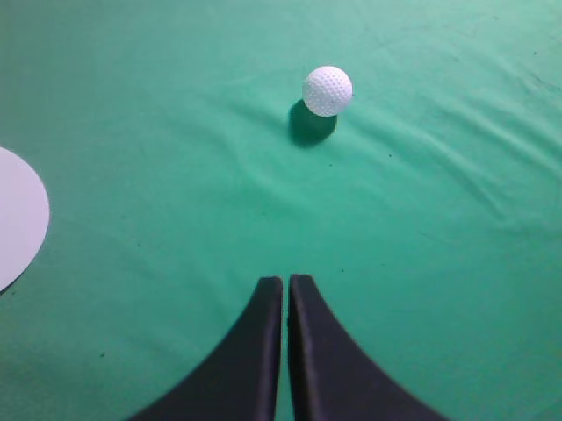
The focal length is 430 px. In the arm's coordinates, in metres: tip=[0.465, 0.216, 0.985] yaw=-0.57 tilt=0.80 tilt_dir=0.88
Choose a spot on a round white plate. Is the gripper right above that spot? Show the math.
Round white plate: at (24, 201)
Where the gripper would land: (251, 355)
Offset right in the image ≈ -0.161 m
Offset up in the image ≈ 0.097 m
Image right, in the arm's axes = (cos(yaw), sin(yaw)) = (cos(-0.57), sin(-0.57)) = (0.842, -0.540)
Image up, in the arm's axes = (-sin(yaw), cos(yaw)) = (0.540, 0.842)
Move = offset right × image right + offset up × image up = -0.161 × (0.842, -0.540) + 0.097 × (0.540, 0.842) = (-0.083, 0.169) m
Goal = tip + move = (0.465, 0.216) + (-0.083, 0.169) = (0.382, 0.385) m
Length of the move = √((-0.083)² + 0.169²) = 0.188 m
Lined up (within 0.02 m)? 0.188 ≥ 0.02, so no
